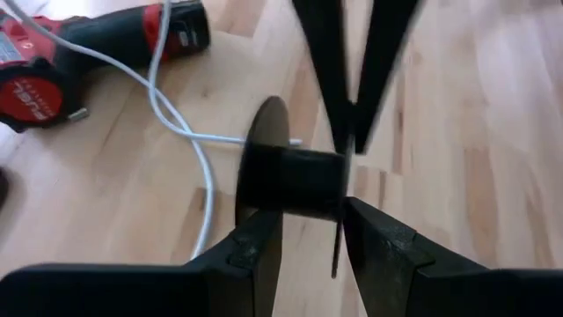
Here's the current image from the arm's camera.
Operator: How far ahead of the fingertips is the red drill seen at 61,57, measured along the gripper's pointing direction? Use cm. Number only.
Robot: 13.9
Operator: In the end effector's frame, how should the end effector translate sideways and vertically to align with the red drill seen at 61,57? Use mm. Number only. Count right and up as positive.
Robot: [-185, 56]
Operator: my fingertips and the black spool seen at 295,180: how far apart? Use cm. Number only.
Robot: 1.3
